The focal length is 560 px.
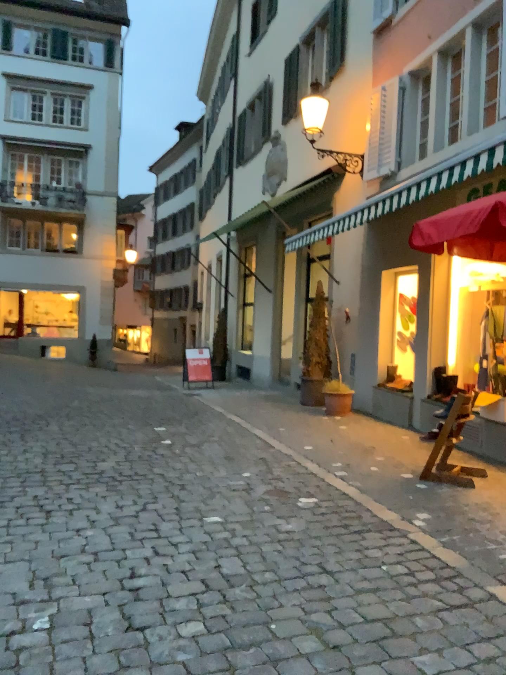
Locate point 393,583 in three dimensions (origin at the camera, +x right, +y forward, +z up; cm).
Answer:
(73, 290, -131)

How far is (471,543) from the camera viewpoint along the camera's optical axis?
11.4 ft

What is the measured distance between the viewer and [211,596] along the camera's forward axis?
8.81 feet

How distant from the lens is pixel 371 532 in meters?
3.60

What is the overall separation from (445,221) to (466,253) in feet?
1.11

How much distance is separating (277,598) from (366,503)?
1670 mm

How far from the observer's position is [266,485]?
4.54 metres

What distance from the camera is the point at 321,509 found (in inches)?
159

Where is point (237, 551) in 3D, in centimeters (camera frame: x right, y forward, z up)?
(-8, 321, -127)

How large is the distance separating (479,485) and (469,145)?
268 cm

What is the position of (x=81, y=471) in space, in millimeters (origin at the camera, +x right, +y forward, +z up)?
(-1409, 4641, -1173)

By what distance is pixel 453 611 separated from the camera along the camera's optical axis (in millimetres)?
2654

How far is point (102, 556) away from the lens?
3066mm

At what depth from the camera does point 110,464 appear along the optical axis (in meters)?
4.93

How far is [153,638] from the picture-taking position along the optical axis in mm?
2316

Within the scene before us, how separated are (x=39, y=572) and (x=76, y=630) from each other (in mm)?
607
